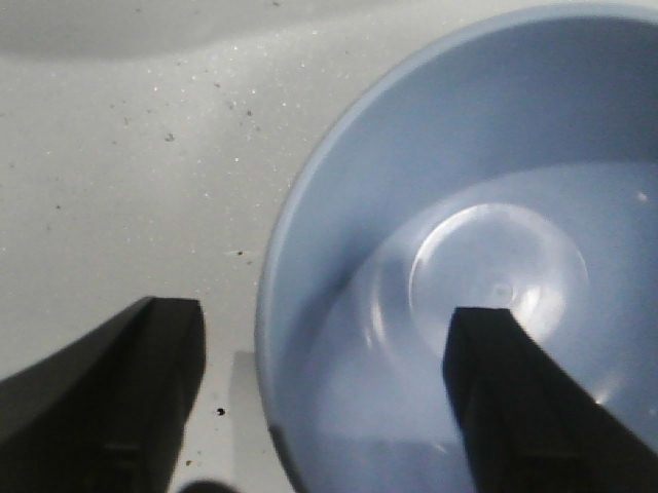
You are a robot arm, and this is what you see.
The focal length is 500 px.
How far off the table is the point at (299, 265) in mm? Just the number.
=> 43
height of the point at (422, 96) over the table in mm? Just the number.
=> 45
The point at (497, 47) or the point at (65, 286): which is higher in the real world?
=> point at (497, 47)
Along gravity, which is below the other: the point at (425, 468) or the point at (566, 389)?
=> point at (425, 468)
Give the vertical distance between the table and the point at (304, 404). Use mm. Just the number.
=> 44
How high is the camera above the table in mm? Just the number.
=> 160
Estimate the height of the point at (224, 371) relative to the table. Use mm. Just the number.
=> 0
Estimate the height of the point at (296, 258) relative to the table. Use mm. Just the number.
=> 45
